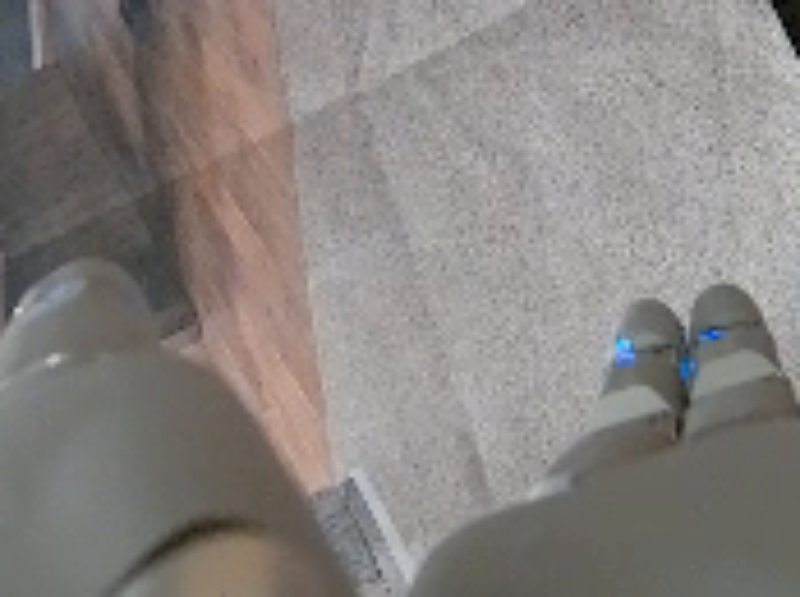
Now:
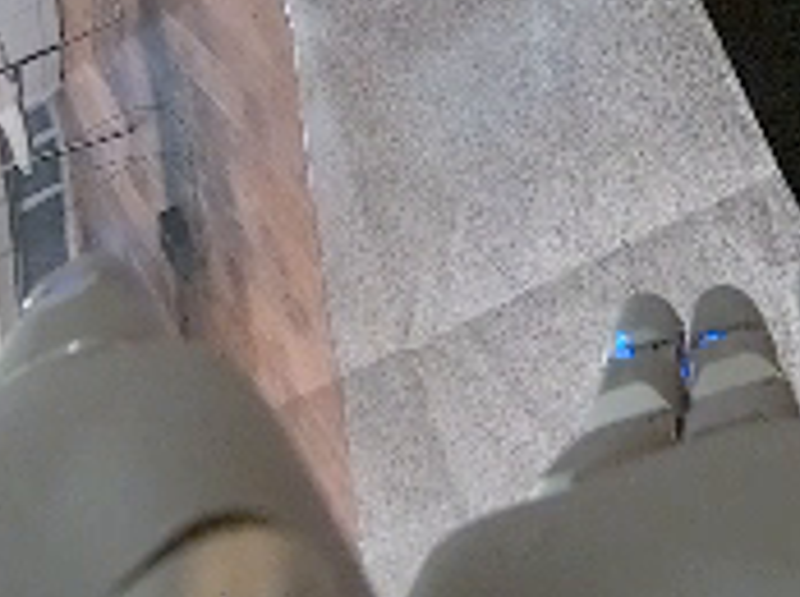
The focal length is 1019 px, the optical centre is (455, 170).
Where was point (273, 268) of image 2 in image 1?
[227, 25]
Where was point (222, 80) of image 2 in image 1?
out of view
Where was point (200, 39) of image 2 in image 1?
out of view
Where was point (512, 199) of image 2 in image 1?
out of view
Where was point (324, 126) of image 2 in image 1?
out of view
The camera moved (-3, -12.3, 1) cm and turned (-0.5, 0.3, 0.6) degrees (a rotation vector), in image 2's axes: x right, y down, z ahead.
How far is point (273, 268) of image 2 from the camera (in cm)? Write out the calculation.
Match in image 1: (227, 25)
Lens distortion: small, but non-square pixels can throw off triangulation
Depth by eye ≈ 53.7 cm
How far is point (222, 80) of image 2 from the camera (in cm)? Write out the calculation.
Match in image 1: out of view, so can't triangulate
Depth by eye ≈ 57.4 cm
